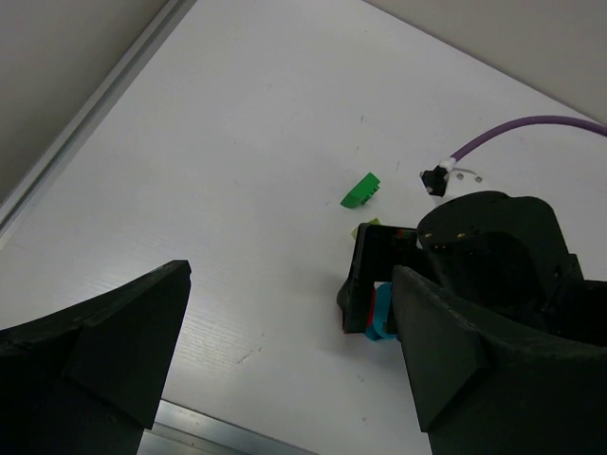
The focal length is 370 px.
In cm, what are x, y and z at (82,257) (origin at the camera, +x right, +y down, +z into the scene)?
(-22.5, 2.7, 37.6)

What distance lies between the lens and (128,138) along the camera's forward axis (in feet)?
1.44

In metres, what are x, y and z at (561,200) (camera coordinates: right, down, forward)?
(0.419, -0.050, 0.600)

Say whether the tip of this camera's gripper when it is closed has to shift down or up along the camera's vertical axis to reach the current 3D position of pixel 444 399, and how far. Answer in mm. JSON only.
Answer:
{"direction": "down", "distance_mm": 26}

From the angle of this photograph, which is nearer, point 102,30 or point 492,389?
point 492,389

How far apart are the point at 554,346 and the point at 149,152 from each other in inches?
17.77

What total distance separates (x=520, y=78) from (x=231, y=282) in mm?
661

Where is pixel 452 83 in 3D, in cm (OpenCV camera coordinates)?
(25.8, -25.4, 63.9)

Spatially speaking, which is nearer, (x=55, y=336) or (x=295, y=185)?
(x=55, y=336)

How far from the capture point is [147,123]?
45.4 centimetres

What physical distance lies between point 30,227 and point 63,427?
0.38 meters

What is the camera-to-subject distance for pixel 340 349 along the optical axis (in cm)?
41.1

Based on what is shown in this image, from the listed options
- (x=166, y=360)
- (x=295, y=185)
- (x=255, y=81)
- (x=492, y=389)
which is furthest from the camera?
(x=255, y=81)

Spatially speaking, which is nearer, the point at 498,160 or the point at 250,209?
the point at 250,209

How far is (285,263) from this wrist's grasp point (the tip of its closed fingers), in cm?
28.4

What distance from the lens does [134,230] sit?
1.313 feet

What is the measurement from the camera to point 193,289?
0.39 meters

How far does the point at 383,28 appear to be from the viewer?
0.65 m

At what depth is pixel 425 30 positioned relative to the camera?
2.218 feet

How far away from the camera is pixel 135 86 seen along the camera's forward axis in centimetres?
46.9

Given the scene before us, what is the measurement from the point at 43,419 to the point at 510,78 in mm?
826

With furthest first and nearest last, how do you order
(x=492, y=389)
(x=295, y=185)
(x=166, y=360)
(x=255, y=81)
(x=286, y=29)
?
(x=286, y=29), (x=255, y=81), (x=295, y=185), (x=166, y=360), (x=492, y=389)

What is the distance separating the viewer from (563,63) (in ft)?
2.12

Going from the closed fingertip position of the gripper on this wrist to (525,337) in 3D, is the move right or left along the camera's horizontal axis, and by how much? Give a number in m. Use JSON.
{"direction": "right", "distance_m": 0.052}

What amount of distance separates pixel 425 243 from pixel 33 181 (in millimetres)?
418

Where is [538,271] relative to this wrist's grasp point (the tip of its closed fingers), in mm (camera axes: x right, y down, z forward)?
(126, 4, 39)

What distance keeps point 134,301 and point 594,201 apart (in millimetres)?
749
